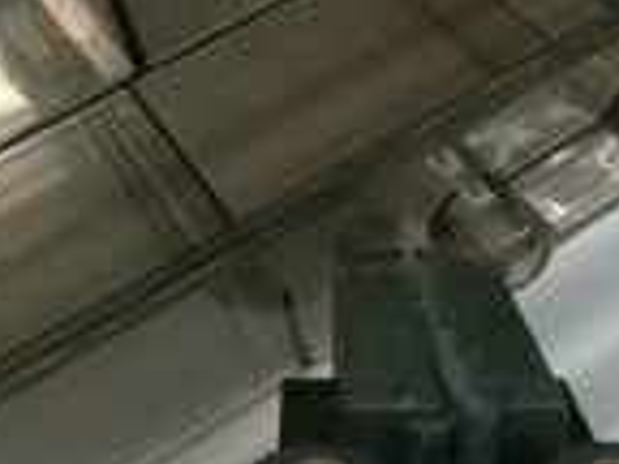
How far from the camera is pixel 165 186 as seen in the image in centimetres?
18.3

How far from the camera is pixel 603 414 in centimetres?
14.9

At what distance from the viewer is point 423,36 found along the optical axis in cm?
20.0

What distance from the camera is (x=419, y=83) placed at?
19.2cm

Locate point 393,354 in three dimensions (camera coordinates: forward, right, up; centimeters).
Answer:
(8.4, 0.8, -1.1)

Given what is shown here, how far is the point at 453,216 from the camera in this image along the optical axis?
0.107 meters

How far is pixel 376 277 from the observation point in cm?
9.9

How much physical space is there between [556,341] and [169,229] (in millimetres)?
74

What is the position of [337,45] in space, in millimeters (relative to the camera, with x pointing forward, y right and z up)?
(201, 6, 40)

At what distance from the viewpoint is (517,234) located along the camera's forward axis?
10.5cm

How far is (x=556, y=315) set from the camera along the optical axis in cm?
16.1

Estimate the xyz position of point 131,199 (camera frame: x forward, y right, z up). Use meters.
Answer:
(0.182, -0.034, 0.006)

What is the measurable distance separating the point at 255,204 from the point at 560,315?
60mm

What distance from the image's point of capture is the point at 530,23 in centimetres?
19.7
